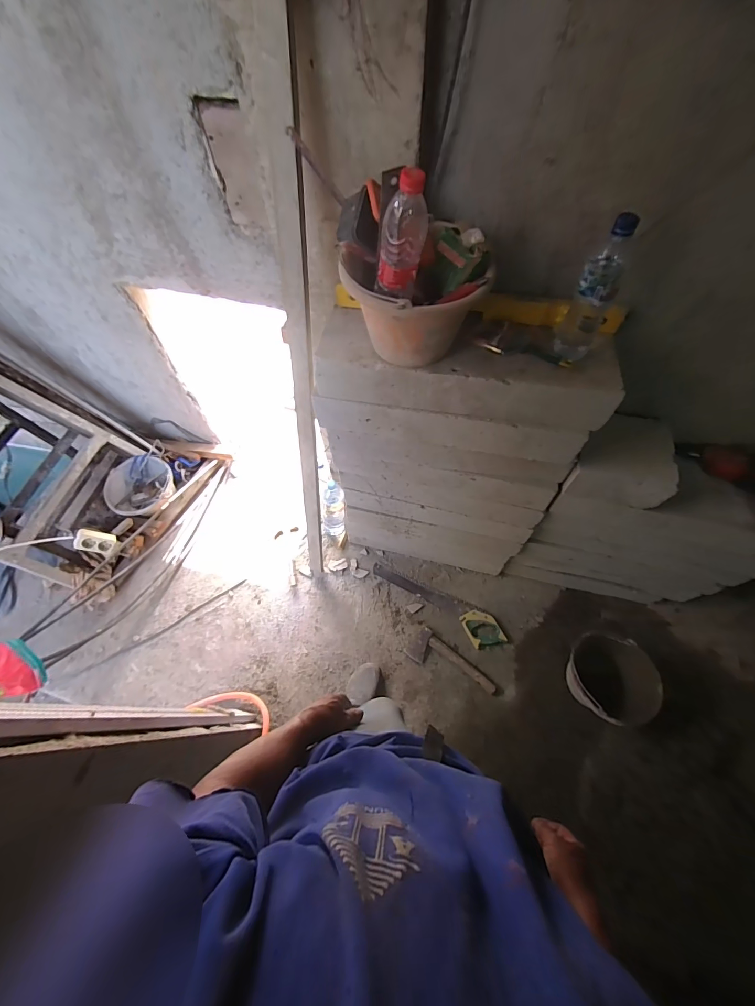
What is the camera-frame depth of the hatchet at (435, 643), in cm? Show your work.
Opposite edges: (416, 631), (495, 695)
Real span across the view ≈ 34.7 cm
Span in the image = √((495 - 416)² + (695 - 631)²) = 102 px
Focal length ≈ 380 px
Depth = focal length × real span / span in the image = 380 × 34.7 / 102 = 129.3 cm
